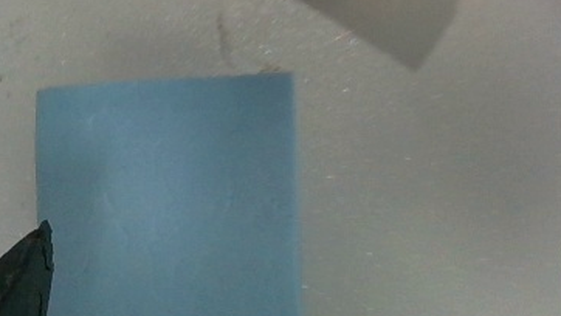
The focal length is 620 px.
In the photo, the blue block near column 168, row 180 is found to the left of the gripper.
